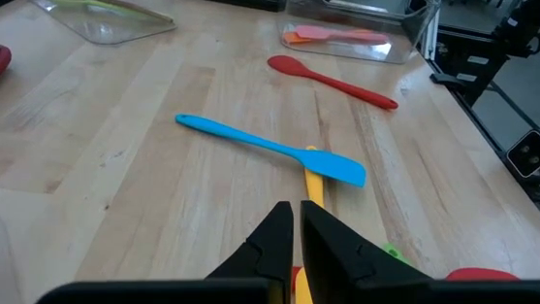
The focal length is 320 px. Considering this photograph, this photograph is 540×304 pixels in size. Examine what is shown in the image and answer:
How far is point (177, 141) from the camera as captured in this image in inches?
12.39

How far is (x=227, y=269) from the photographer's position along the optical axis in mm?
62

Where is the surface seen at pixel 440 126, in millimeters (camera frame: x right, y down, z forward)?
(228, -34, 422)

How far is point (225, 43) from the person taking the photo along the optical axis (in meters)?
0.503

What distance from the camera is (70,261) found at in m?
0.208

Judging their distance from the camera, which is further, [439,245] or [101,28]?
[101,28]

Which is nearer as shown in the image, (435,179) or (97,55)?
(435,179)

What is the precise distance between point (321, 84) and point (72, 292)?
44.3 cm

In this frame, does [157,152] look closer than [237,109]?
Yes

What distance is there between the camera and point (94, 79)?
1.220ft

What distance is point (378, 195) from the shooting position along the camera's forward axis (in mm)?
306

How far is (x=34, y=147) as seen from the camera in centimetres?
27.7

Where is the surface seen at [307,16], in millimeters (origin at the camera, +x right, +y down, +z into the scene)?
(77, -277, 650)

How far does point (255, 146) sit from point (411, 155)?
0.181 meters

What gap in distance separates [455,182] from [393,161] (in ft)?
0.225

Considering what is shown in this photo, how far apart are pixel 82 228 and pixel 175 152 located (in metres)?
0.105

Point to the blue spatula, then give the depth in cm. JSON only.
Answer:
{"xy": [271, 149], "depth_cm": 31.2}

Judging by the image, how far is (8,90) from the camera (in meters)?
0.329
